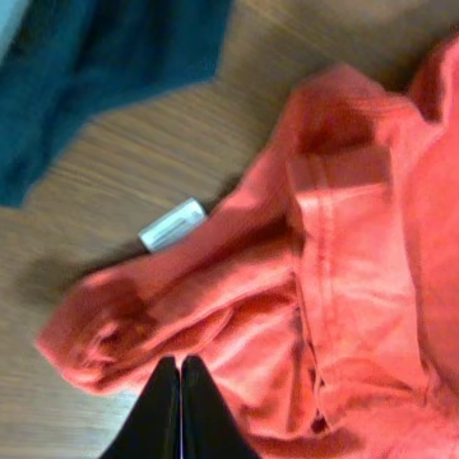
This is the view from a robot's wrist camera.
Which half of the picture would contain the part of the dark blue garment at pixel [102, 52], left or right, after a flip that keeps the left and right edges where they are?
Left.
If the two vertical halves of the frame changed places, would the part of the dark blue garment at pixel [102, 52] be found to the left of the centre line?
No.
